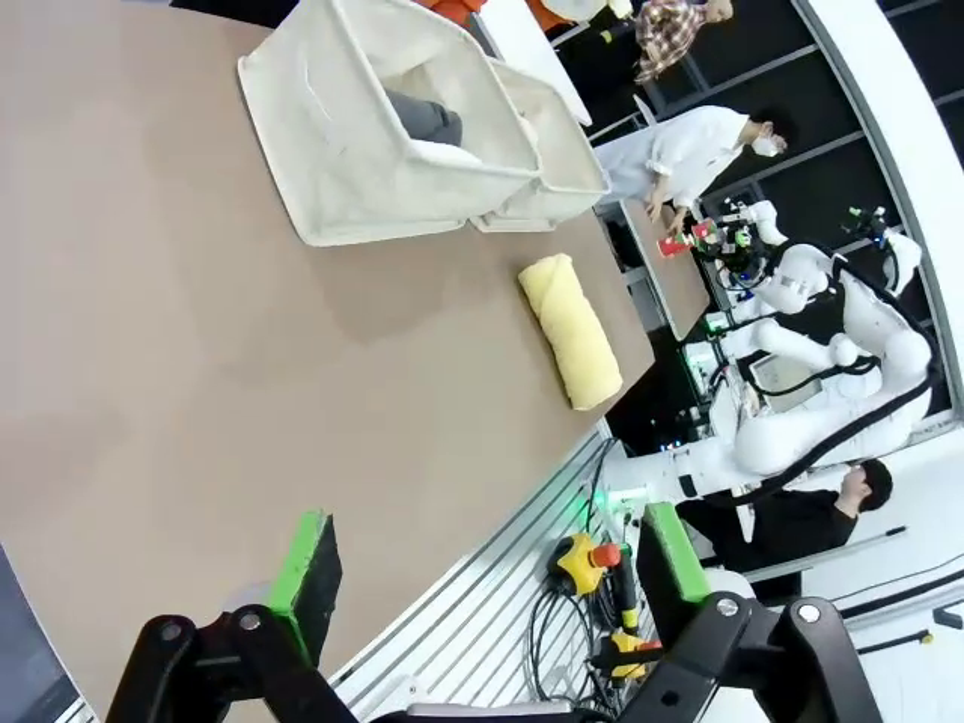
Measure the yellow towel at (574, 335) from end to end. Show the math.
Physical span ~ 20.9 cm
Opposite edges: (542, 259), (602, 401)
Span in the image = sqrt((602 - 542)**2 + (401 - 259)**2) = 154 px
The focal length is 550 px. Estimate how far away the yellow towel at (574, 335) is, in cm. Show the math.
Depth = focal length * physical span / span in the image = 550 * 20.9 / 154 = 74.6 cm
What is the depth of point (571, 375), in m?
0.737
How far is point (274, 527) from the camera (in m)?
0.340
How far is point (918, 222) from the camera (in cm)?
294.5
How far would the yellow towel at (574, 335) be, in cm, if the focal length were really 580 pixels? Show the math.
Depth = focal length * physical span / span in the image = 580 * 20.9 / 154 = 78.7 cm
